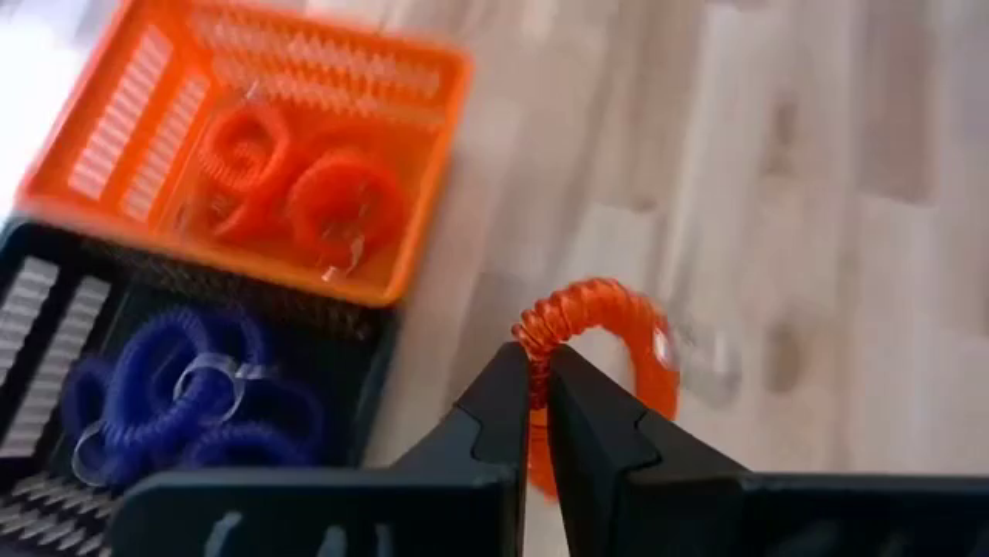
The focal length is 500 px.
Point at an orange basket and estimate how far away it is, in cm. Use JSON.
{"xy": [193, 54], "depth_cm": 24.3}
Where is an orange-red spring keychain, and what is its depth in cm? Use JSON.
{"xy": [550, 324], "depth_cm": 10.2}
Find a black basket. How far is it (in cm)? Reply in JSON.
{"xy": [84, 287], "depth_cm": 21.7}
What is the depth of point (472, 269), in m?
0.255
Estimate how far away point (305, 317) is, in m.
0.220
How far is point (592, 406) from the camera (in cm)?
7.6
